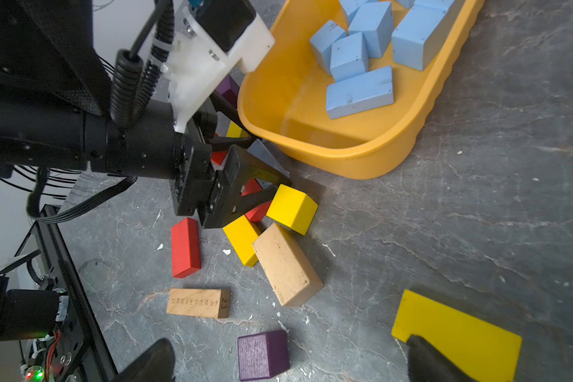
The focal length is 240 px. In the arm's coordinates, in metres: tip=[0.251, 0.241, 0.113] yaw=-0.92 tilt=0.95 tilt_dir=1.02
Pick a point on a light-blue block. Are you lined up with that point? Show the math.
Light-blue block: at (360, 93)
Spot straight below the gripper: (353, 335)
Gap right in the picture ~ 0.031 m
Gap up in the picture ~ 0.189 m
Picture right, in the arm's axes = (cos(yaw), sin(yaw)) = (cos(-0.92), sin(-0.92)) = (0.606, -0.796)
Picture up, in the arm's axes = (-sin(yaw), cos(yaw)) = (0.796, 0.606)
Move = gap right * picture right + gap up * picture up = 0.031 * (0.606, -0.796) + 0.189 * (0.796, 0.606) = (0.169, 0.090) m
Target = tip + move = (0.251, 0.241) + (0.169, 0.090) = (0.420, 0.331) m
Distance to move = sqrt(0.169**2 + 0.090**2) = 0.191 m
Lined up (within 0.02 m)? 0.191 >= 0.02, so no
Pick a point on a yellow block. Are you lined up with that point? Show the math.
Yellow block: at (479, 346)
Spot straight below the gripper: (353, 335)
Gap right in the picture ~ 0.075 m
Gap up in the picture ~ -0.002 m
Picture right, in the arm's axes = (cos(yaw), sin(yaw)) = (cos(-0.92), sin(-0.92)) = (0.606, -0.796)
Picture up, in the arm's axes = (-sin(yaw), cos(yaw)) = (0.796, 0.606)
Move = gap right * picture right + gap up * picture up = 0.075 * (0.606, -0.796) + (-0.002) * (0.796, 0.606) = (0.044, -0.061) m
Target = tip + move = (0.251, 0.241) + (0.044, -0.061) = (0.295, 0.180) m
Distance to move = sqrt(0.044**2 + (-0.061)**2) = 0.075 m
Lined up (within 0.02 m)? 0.075 >= 0.02, so no
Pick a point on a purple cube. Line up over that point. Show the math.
Purple cube: at (262, 349)
Spot straight below the gripper: (353, 335)
Gap right in the picture ~ -0.061 m
Gap up in the picture ~ -0.010 m
Picture right, in the arm's axes = (cos(yaw), sin(yaw)) = (cos(-0.92), sin(-0.92)) = (0.606, -0.796)
Picture up, in the arm's axes = (-sin(yaw), cos(yaw)) = (0.796, 0.606)
Move = gap right * picture right + gap up * picture up = -0.061 * (0.606, -0.796) + (-0.010) * (0.796, 0.606) = (-0.045, 0.042) m
Target = tip + move = (0.251, 0.241) + (-0.045, 0.042) = (0.206, 0.283) m
Distance to move = sqrt((-0.045)**2 + 0.042**2) = 0.062 m
Already lined up (within 0.02 m)? 0.062 >= 0.02, so no
